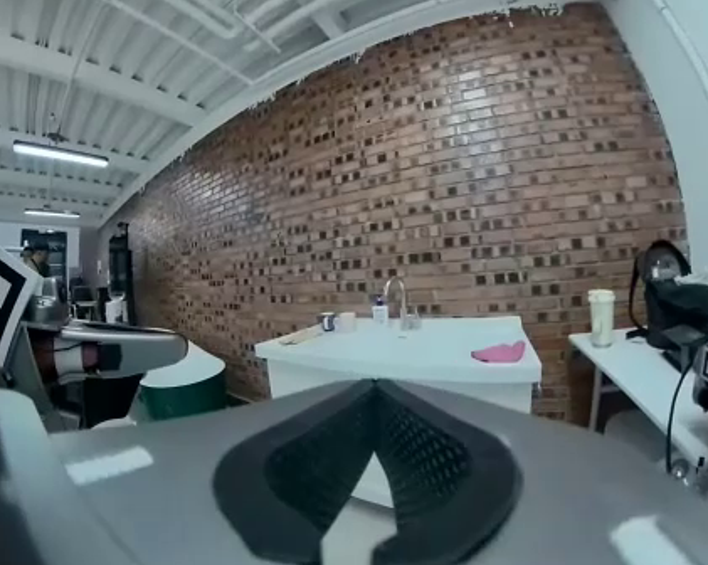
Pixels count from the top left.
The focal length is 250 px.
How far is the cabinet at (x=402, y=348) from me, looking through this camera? Around 0.911 m.
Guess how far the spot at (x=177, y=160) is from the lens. Around 2.336 m.
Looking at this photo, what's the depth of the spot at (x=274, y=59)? Around 1.642 m.
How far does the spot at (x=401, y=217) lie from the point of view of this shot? Around 1.209 m.
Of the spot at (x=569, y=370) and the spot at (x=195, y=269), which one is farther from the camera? The spot at (x=195, y=269).
